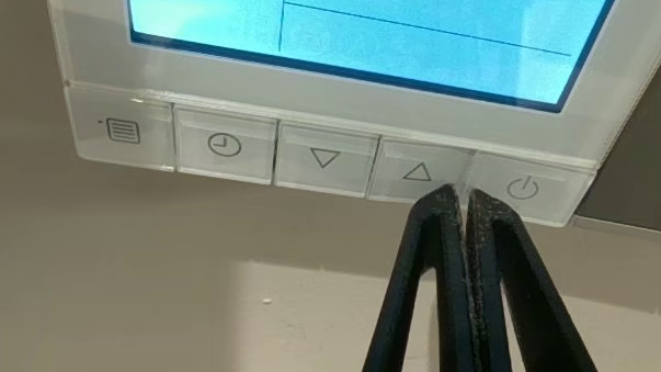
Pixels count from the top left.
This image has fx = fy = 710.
What depth would a depth sensor at the camera report for the buttons at [328, 156]? No need to be exact.
Estimated at 12 cm.
Estimate how far the buttons at [328, 156] lies from the surface at [633, 121] in the physical scene. No need to be exact.
It comes to 5 cm.
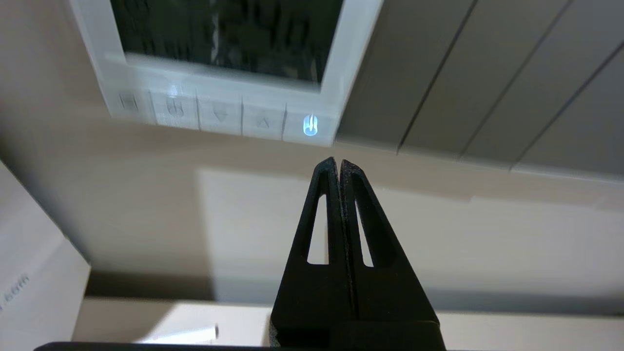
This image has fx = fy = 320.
What depth would a depth sensor at the camera report for the lit power button at [310, 124]? No need to be exact.
Estimated at 13 cm.
Estimate how far the buttons at [219, 116] lies from the surface at [301, 117] in the physical scene. No need to be exact.
It comes to 3 cm.
